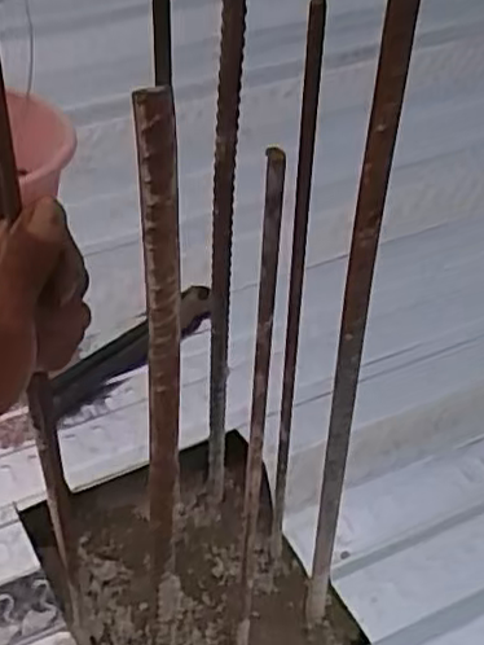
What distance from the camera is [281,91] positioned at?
4.379ft

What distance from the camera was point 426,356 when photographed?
868 mm

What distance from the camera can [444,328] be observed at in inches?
36.23

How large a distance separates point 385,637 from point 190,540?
0.191m

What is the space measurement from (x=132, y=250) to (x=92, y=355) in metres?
0.196

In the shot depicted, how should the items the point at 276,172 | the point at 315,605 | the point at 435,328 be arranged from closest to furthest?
the point at 276,172
the point at 315,605
the point at 435,328

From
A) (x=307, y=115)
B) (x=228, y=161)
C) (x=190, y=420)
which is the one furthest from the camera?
(x=190, y=420)

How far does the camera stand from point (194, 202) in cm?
109.2

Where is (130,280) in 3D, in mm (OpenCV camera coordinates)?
(-129, -48, 950)

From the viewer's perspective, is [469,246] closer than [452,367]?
No

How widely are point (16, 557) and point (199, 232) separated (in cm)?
51.5

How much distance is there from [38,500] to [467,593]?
38.2 cm

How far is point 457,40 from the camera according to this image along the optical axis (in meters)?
1.532

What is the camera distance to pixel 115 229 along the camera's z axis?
1.012m

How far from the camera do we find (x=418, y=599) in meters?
0.697

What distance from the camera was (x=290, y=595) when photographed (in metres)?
0.710

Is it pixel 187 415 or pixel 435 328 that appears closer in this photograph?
pixel 187 415

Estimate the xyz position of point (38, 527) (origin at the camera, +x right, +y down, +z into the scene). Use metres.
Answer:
(-0.183, 0.184, 0.723)

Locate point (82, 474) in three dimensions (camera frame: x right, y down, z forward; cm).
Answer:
(-14.3, 13.6, 72.4)

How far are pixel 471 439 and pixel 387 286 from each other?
23.7cm

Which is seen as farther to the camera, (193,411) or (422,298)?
(422,298)

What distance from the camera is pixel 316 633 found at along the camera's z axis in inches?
26.37

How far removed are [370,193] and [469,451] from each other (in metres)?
0.470
